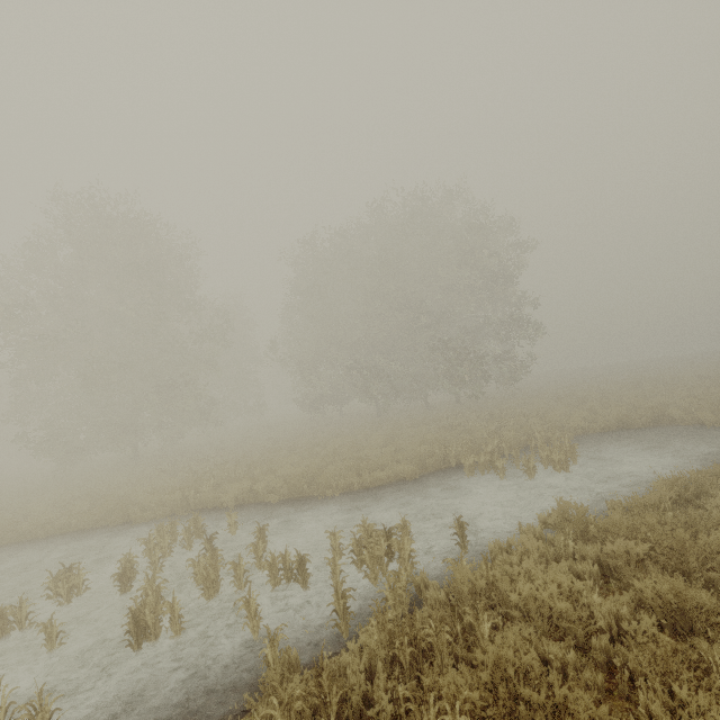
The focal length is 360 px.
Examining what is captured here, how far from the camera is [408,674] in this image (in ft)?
13.6

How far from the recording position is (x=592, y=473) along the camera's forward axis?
10.7m

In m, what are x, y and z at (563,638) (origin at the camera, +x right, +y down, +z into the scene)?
(2.63, 3.60, 4.66)

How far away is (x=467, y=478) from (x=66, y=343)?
23939 millimetres

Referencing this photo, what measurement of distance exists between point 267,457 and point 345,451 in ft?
15.2

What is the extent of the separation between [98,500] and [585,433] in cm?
2077

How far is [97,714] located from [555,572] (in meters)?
6.72

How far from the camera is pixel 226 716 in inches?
171

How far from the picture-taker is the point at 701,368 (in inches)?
1037

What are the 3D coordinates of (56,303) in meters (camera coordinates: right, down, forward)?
(-18.16, -3.40, 21.56)

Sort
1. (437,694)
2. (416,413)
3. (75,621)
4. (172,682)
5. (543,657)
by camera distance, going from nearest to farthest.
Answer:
(437,694) → (543,657) → (172,682) → (75,621) → (416,413)

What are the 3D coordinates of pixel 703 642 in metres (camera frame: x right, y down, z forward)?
(3.63, 2.99, 3.80)

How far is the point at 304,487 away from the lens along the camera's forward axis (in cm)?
1273

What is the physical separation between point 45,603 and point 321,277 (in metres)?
24.9

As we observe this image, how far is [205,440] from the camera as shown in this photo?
33.3 m

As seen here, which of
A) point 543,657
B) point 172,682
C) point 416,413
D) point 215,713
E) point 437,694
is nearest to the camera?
point 437,694

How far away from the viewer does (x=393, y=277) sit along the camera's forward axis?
27.4 metres

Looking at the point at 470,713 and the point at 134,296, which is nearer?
the point at 470,713

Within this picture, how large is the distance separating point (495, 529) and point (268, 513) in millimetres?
7018

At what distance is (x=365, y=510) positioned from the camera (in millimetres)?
10578

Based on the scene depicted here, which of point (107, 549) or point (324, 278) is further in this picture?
point (324, 278)

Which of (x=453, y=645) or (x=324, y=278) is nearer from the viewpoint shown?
(x=453, y=645)

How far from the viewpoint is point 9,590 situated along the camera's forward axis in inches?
364
